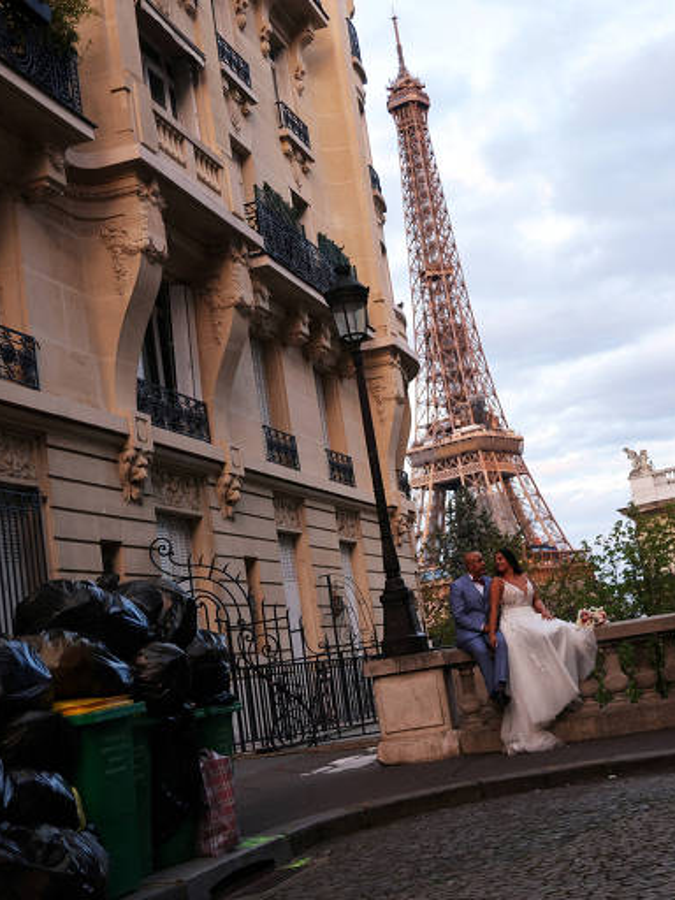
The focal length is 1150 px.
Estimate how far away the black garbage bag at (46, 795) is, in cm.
491.8
